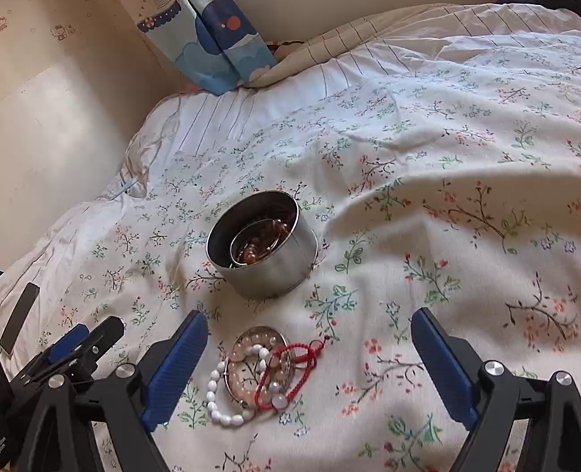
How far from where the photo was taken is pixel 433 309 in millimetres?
155

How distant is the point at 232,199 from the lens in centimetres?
36.7

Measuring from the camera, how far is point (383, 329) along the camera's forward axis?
166 mm

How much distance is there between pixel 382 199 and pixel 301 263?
89mm

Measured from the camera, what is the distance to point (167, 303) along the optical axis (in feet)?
0.961

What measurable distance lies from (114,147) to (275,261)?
973mm

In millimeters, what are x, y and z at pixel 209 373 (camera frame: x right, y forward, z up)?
(-72, 210, -118)

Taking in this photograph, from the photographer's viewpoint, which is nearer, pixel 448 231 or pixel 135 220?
pixel 448 231

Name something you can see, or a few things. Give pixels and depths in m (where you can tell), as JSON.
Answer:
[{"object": "red cord bracelet", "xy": [295, 365]}, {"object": "white bead bracelet", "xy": [223, 401]}, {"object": "shallow metal lid", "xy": [259, 365], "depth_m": 0.191}]

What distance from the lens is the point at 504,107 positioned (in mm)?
205

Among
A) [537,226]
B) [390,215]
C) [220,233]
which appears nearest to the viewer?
[537,226]

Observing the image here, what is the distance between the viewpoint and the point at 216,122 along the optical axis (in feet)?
2.486

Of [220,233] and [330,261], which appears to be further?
[220,233]

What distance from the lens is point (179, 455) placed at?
142 mm

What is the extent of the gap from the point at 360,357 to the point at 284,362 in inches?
2.17

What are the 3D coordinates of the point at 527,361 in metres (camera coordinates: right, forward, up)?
(0.132, 0.099, -0.071)

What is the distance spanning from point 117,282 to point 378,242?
42.4 cm

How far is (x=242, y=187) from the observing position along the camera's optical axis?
0.372m
